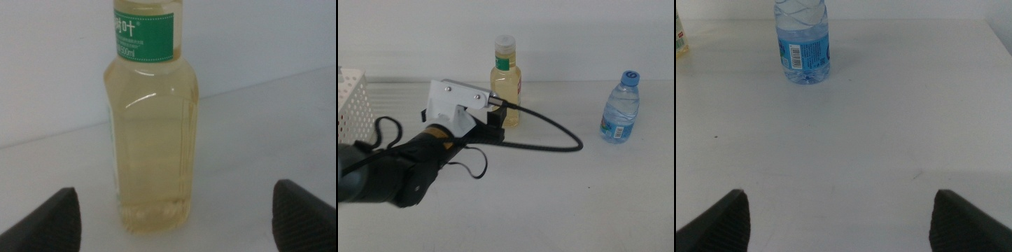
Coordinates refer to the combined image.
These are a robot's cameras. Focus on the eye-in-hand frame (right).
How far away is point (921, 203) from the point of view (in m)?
0.27

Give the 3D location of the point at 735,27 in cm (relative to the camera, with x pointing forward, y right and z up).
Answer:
(57.2, -20.0, 18.0)

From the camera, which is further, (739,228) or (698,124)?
(698,124)

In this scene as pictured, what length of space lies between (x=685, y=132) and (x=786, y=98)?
0.12 m

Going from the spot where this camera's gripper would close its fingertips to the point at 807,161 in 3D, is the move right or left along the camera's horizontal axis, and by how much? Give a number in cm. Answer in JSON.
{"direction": "left", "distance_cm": 3.4}

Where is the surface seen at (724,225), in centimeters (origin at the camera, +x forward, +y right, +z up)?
(9.1, -3.5, -2.9)

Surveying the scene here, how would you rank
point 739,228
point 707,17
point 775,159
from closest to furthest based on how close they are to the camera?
point 739,228 < point 775,159 < point 707,17

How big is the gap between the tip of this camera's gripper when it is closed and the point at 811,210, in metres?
0.15

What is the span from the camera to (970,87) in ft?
1.32

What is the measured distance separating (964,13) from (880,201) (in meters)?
0.44

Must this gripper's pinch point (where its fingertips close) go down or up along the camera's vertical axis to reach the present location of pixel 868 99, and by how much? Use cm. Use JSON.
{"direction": "up", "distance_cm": 6.4}

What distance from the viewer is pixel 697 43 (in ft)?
1.70

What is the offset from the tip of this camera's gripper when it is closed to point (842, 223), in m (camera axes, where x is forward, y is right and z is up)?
(0.134, -0.001, -0.046)

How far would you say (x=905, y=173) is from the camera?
293 millimetres

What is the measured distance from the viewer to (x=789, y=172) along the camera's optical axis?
11.61 inches

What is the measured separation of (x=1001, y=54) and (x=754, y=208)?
40.1 centimetres

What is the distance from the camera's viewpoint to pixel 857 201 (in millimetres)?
269

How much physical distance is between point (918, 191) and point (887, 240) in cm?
5.6

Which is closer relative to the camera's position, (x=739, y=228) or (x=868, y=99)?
(x=739, y=228)

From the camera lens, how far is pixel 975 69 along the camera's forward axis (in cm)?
43.9

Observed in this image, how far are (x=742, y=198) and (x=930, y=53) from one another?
426mm

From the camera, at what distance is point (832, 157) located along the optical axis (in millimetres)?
311

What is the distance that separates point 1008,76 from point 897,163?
222mm

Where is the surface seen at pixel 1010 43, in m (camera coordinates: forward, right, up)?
(0.606, 0.307, 0.153)

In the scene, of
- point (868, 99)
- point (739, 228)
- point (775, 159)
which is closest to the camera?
point (739, 228)

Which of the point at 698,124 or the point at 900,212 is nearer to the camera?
the point at 900,212

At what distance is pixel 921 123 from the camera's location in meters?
0.35
